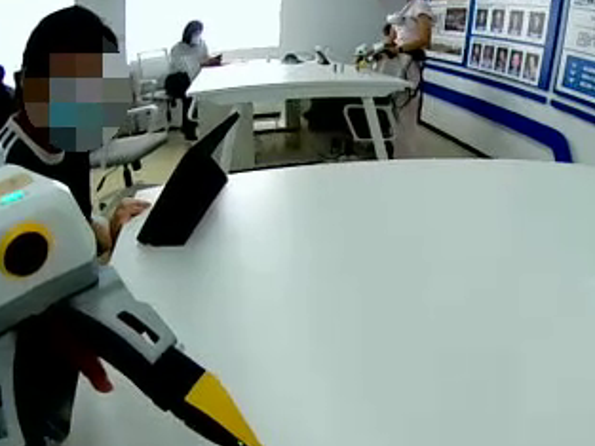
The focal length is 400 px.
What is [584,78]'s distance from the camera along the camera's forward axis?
1994 millimetres

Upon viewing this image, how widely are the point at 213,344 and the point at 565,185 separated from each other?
74.2 cm

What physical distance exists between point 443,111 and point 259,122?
6.183ft

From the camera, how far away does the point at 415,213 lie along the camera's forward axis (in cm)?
54.9

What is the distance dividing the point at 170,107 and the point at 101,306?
399.7 cm

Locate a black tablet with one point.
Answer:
(189, 177)

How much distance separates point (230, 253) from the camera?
46.9 centimetres

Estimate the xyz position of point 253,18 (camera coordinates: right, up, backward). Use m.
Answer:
(-0.541, 2.136, -3.781)

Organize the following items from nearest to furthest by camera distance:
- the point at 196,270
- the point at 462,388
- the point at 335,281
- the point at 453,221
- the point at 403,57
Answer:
the point at 462,388
the point at 335,281
the point at 196,270
the point at 453,221
the point at 403,57

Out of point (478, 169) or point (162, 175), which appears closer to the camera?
point (478, 169)

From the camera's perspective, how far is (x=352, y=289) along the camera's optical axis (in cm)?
39.4

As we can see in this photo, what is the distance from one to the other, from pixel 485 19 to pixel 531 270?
130.90 inches

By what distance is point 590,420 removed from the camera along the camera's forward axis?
0.22 meters

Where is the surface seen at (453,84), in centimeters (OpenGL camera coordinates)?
(140.1, 139.1, -350.1)

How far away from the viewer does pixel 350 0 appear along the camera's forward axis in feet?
12.43

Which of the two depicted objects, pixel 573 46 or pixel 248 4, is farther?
pixel 248 4

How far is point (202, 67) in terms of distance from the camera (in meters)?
3.50

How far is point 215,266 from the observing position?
446 millimetres
